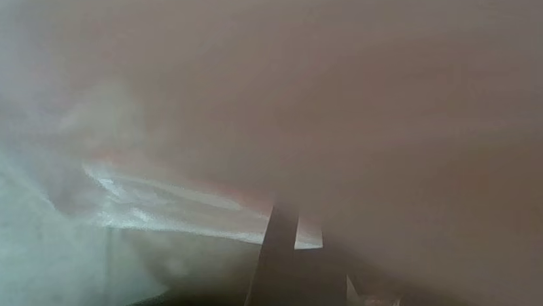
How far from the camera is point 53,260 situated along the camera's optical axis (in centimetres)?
49.8

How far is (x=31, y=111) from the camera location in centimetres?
38.3

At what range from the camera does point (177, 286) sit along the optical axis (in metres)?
0.54

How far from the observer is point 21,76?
36.5 centimetres

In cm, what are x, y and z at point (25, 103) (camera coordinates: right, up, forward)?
(-20.6, 4.3, 37.9)

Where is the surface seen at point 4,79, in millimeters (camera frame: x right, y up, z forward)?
(-217, 61, 368)

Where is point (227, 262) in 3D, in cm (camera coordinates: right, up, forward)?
(-5.2, -13.1, 52.2)

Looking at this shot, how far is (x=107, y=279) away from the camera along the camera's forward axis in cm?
52.6

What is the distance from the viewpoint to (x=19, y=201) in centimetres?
44.5

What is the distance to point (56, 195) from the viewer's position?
0.44m

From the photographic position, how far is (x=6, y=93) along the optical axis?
1.230 feet

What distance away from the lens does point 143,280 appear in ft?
1.75
